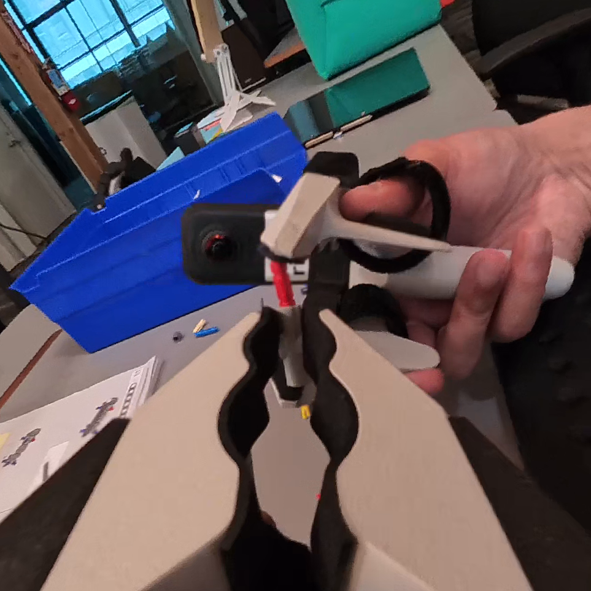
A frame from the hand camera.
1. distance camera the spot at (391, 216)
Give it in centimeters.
About 19.1 centimeters from the camera.
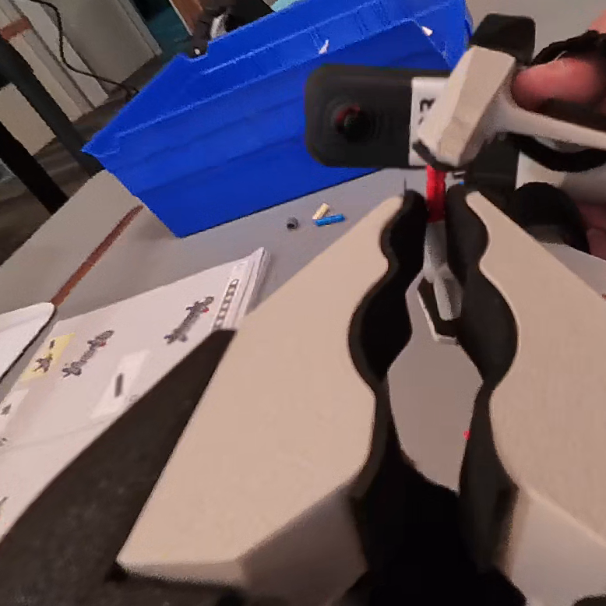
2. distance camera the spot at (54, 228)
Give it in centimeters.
About 78.8 centimeters from the camera.
